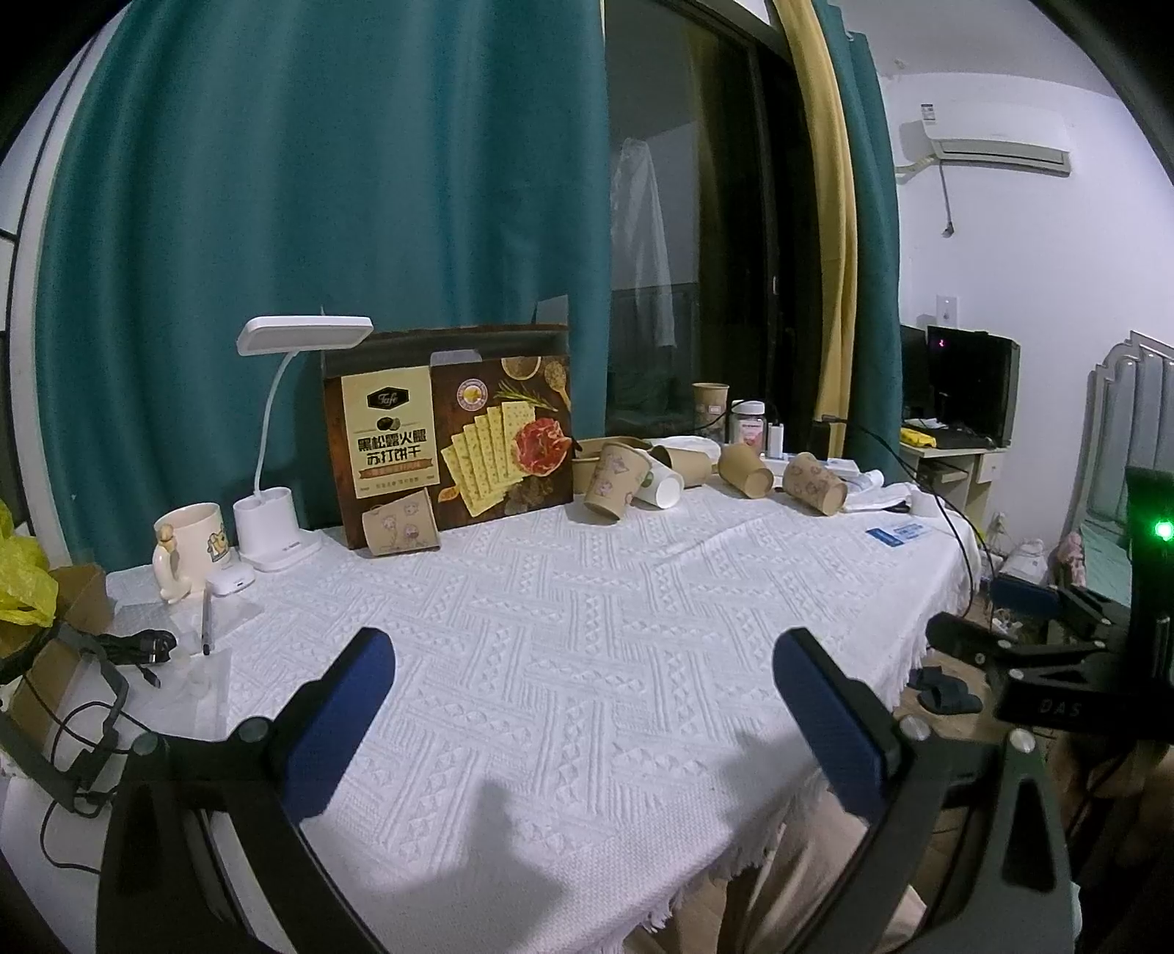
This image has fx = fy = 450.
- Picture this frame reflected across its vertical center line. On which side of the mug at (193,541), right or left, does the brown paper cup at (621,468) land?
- left
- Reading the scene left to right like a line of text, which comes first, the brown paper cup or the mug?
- the mug
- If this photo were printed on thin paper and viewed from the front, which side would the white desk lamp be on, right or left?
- left
